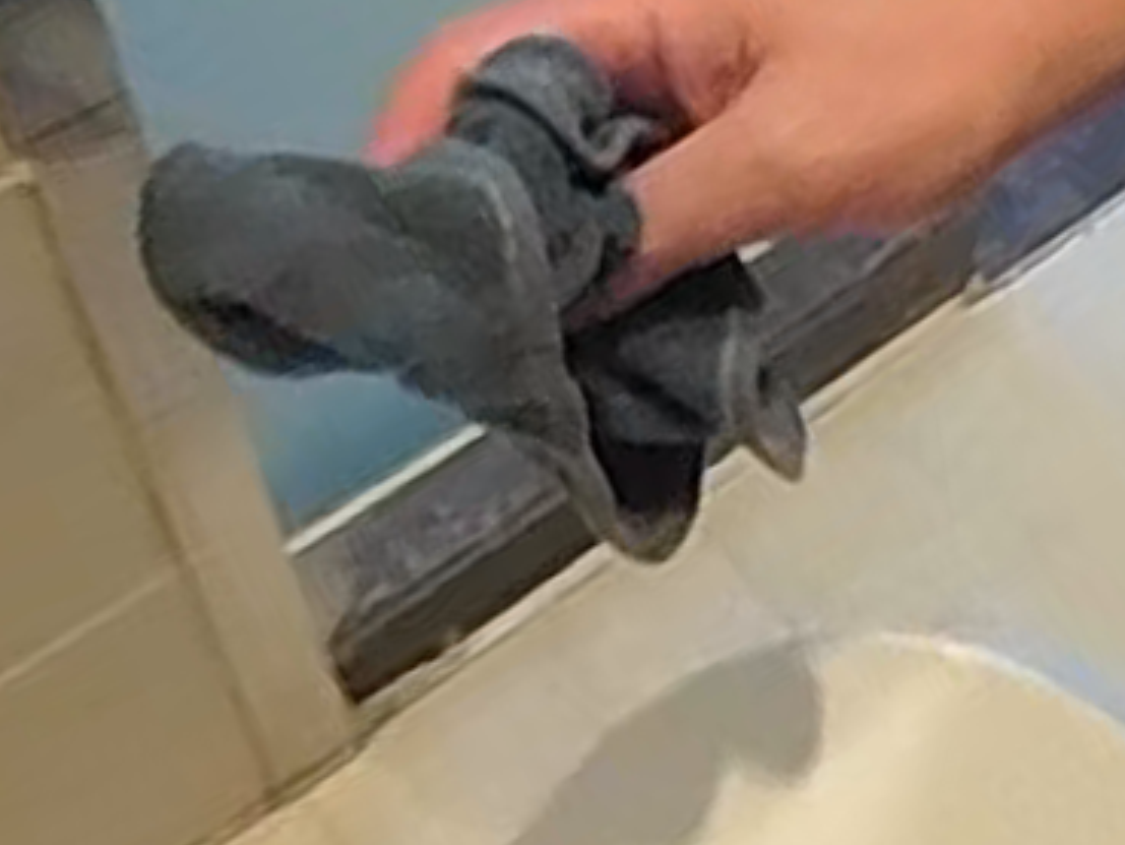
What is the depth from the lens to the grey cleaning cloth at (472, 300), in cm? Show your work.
Edge pixels: (157, 158), (803, 473)
Real size across the view ≈ 13.3 cm
Apparent size = √((803 − 157)² + (473 − 158)²) = 719 px
Focal length ≈ 2090 px
Depth = focal length × real size / apparent size = 2090 × 13.3 / 719 = 38.7 cm
